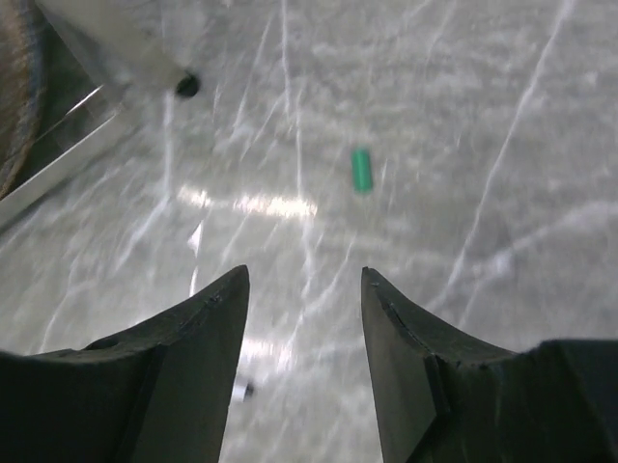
How far is point (x=329, y=221) located from point (x=411, y=105)? I need it in centimetres. Tell me briefly.
The 3D distance between point (x=329, y=221) and point (x=411, y=105) comes to 11 cm.
Camera distance of point (x=329, y=221)? I need it in centimetres. Answer in a sentence.
In this image, the depth of point (x=329, y=221) is roughly 29 cm.
Checking: how far is point (x=362, y=418) from my camera right now? I need it in centimetres. Tell me briefly.
The camera's distance to point (x=362, y=418) comes out to 29 cm.
what is distance between point (x=362, y=418) and point (x=125, y=277)
I need it in centimetres. Tell me briefly.
The estimated distance from point (x=125, y=277) to point (x=362, y=418) is 22 cm.
Could you tell me how far apart point (x=311, y=376) and point (x=335, y=414) really are? I need it in centimetres. Answer in a sentence.
Taking depth into account, point (x=311, y=376) and point (x=335, y=414) are 3 cm apart.
the depth at point (x=335, y=414)? I need it in centimetres. Answer in a sentence.
From the viewpoint of this photo, point (x=335, y=414) is 29 cm away.
